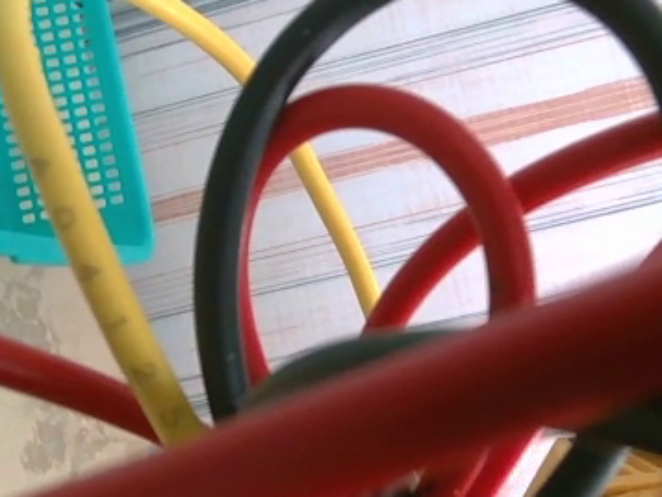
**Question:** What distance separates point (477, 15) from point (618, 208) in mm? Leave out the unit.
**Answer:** 265

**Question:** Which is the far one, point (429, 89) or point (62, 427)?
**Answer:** point (429, 89)

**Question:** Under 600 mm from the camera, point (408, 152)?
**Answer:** No.

